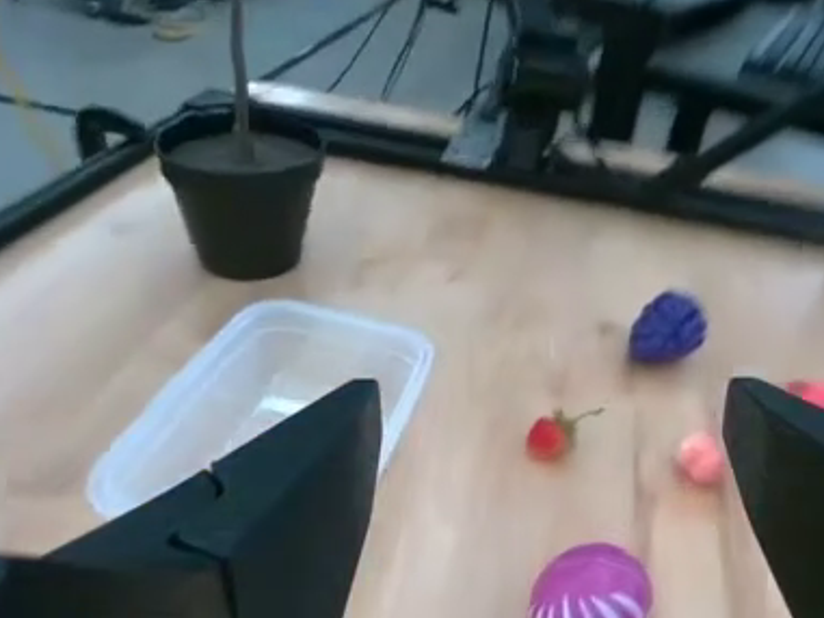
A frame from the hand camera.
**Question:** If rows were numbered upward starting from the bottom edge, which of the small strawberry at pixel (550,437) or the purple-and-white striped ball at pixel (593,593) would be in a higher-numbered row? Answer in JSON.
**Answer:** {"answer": "the small strawberry"}

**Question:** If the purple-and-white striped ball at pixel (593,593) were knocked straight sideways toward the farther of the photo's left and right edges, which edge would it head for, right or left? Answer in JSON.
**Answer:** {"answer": "left"}

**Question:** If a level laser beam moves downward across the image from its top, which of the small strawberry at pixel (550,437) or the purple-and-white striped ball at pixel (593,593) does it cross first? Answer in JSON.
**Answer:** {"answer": "the small strawberry"}

